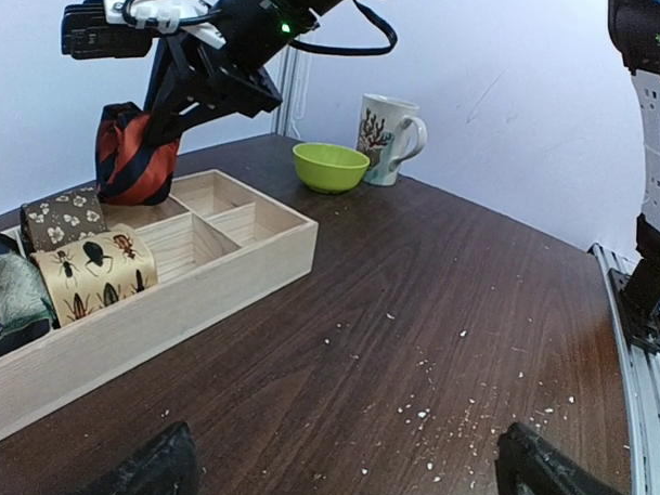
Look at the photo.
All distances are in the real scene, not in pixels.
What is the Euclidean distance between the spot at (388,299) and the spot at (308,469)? My estimate is 0.183 m.
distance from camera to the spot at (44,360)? Roughly 0.157 m.
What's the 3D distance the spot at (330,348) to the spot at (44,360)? Somewhere around 0.197 m.
